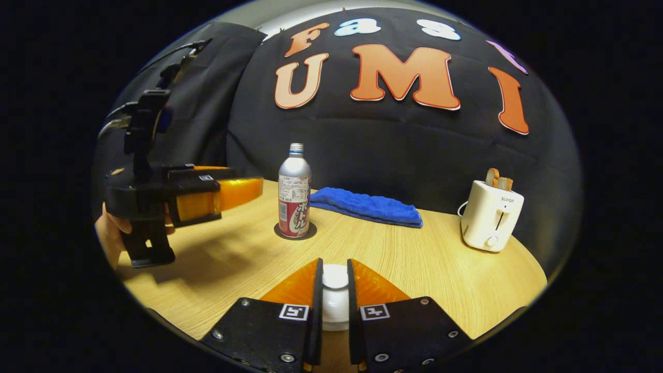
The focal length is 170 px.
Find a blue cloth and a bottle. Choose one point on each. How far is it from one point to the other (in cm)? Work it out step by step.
Blue cloth: at (369, 207), depth ≈ 46.1 cm
Bottle: at (296, 169), depth ≈ 27.9 cm
Difference across the image ≈ 19.4 cm
Depth difference = 46.1 − 27.9 = 18.2 cm
Straight-line distance = √(difference across the image² + depth difference²) = √(19.4² + 18.2²) = 26.6 cm
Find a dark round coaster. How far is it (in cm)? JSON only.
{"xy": [312, 232], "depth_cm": 35.4}
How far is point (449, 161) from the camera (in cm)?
42.2
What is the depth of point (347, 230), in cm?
37.8
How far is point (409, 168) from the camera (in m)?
0.50
